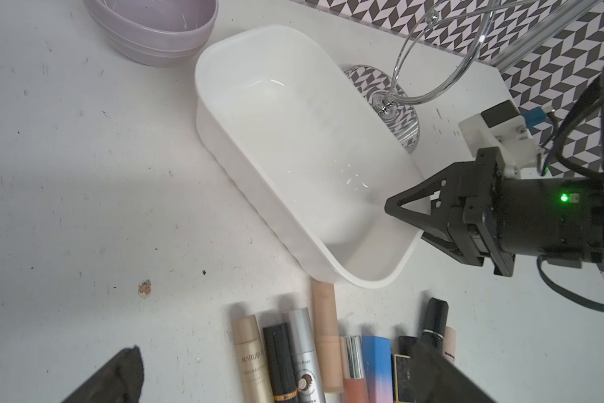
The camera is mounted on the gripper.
Operator: Please give the three-axis offset from the jaws to the storage box at x=275, y=31. I need it in mm.
Robot: Travel 14 millimetres to the right, 100 millimetres up and 285 millimetres forward.
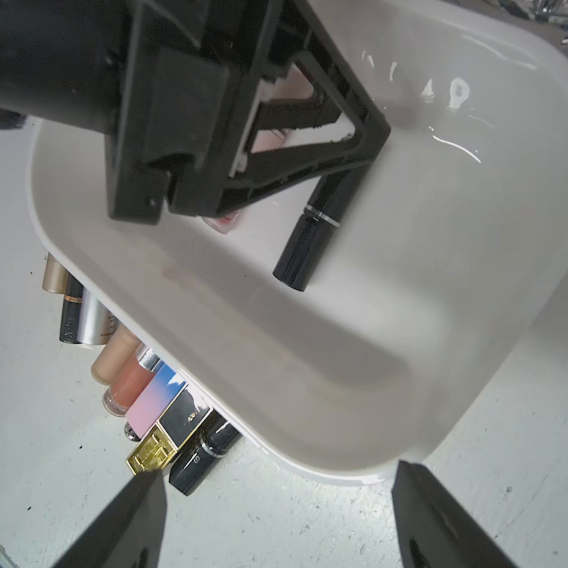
Operator: Please give the three-axis offset from the jaws to the black lipstick at x=314, y=231. I need it in mm.
Robot: Travel 25 millimetres to the right, 24 millimetres up and 118 millimetres forward.
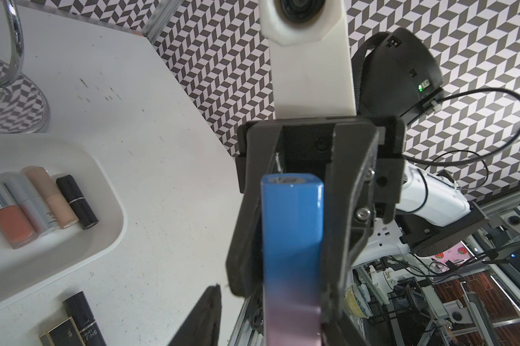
Operator: Please give the three-axis offset from the jaws to the blue lipstick at x=291, y=226. I need it in mm.
Robot: Travel 13 millimetres to the right, 32 millimetres up and 1 millimetre forward.
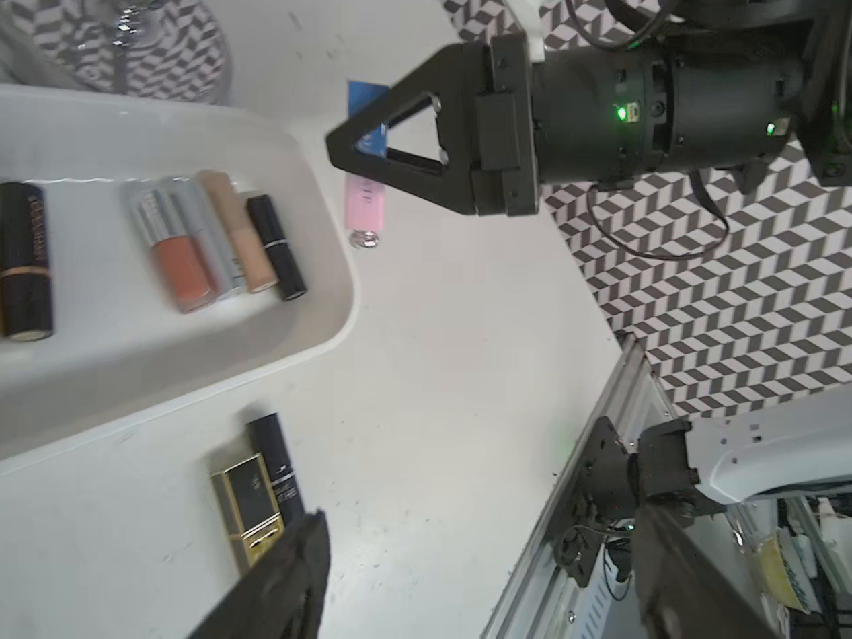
Operator: Please give the three-axis offset from the jaws to the lipstick at x=364, y=199. I need it in mm.
Robot: Travel 55 millimetres to the left, 1 millimetre up and 190 millimetres forward.
